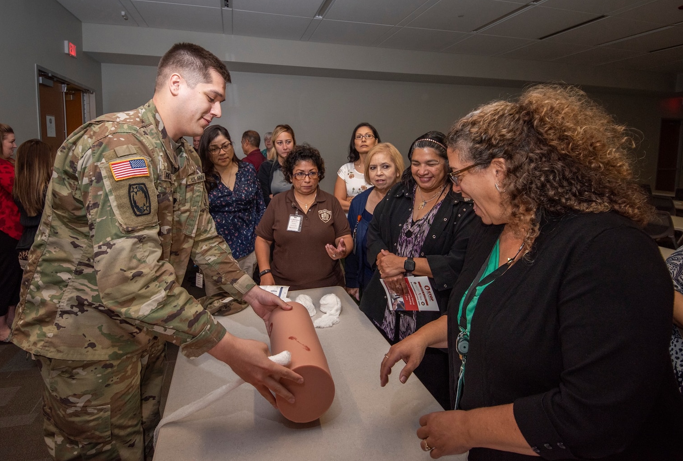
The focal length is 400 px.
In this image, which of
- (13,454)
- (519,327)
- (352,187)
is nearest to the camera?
(519,327)

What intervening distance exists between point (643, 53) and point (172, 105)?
8402 mm

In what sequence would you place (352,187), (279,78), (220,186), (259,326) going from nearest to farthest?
(259,326)
(220,186)
(352,187)
(279,78)

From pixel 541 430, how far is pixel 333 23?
219 inches

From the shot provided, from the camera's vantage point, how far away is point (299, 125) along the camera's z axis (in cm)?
712

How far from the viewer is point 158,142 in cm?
113

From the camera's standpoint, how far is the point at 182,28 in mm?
5586

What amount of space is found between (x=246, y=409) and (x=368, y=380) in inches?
14.5

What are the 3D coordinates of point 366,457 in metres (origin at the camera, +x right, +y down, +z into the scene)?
(0.06, 0.53, 0.94)

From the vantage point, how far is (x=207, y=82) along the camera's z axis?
3.88 ft

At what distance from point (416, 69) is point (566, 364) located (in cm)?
684

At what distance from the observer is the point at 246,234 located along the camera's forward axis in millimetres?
3094

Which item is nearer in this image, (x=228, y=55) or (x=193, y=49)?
(x=193, y=49)

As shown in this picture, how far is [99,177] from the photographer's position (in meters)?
0.92

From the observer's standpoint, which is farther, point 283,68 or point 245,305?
point 283,68

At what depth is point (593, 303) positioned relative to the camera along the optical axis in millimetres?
692

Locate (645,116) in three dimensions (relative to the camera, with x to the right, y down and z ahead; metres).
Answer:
(7.22, -2.70, 9.51)

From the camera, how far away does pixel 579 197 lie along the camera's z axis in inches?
30.9

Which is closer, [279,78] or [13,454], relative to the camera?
[13,454]

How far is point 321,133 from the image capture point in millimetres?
7257

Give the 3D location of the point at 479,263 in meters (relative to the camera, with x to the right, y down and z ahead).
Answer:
(0.36, 0.09, 1.03)

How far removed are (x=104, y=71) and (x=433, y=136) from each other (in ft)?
19.8

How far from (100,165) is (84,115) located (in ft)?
18.7
